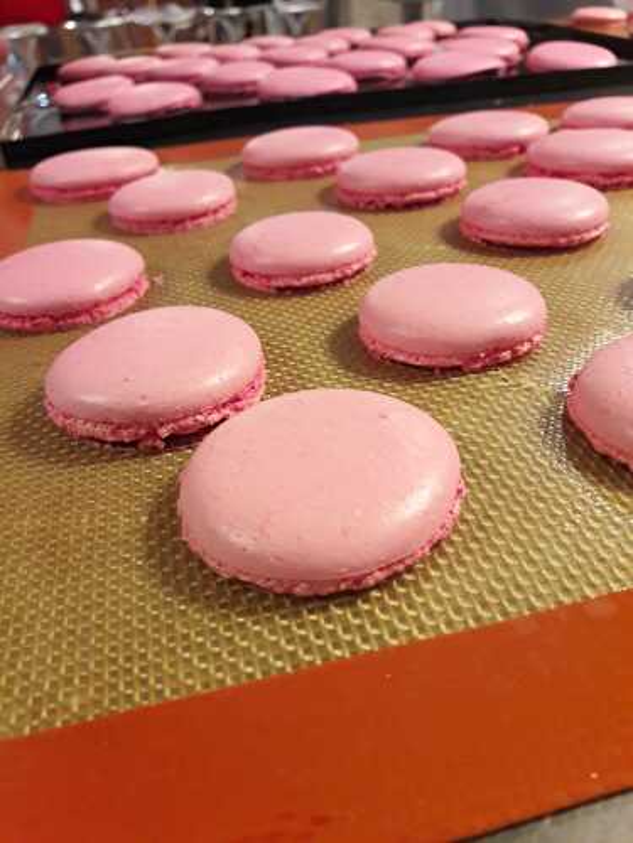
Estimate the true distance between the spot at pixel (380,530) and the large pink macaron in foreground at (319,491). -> Around 0.012 meters.
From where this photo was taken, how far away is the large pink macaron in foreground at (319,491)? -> Around 0.186 meters.
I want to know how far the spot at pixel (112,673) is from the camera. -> Around 0.172 meters.
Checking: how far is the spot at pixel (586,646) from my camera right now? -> Around 0.168 meters.
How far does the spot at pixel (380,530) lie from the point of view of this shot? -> Around 0.180 meters.
